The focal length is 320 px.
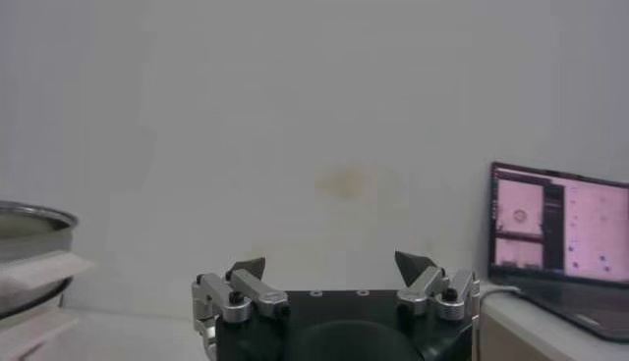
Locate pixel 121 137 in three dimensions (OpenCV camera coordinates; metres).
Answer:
(-0.391, -0.097, 0.643)

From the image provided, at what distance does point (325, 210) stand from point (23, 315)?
19.05 inches

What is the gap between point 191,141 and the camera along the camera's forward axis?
0.656m

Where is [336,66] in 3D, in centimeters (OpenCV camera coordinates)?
(4.2, -25.5, 68.4)

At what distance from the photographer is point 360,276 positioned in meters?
0.687

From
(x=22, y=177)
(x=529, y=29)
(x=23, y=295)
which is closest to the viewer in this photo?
(x=23, y=295)

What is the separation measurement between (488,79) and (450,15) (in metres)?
0.167

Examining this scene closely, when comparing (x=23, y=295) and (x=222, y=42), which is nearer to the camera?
(x=23, y=295)

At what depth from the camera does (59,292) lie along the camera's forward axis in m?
0.359

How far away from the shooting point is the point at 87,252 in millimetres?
631

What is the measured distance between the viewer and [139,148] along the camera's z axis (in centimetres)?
64.6

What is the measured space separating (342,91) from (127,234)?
526 mm

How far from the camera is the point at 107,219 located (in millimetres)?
636

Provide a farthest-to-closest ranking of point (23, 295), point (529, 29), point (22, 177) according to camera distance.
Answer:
1. point (529, 29)
2. point (22, 177)
3. point (23, 295)

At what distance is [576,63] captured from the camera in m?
0.747

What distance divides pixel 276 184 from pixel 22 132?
0.501 m

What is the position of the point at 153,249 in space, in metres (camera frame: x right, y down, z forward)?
(-0.326, 0.126, 0.644)

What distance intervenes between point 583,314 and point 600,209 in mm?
368

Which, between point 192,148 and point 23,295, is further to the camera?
point 192,148

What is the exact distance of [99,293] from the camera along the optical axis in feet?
2.070

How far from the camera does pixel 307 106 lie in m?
0.677

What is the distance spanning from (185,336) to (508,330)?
0.533 m
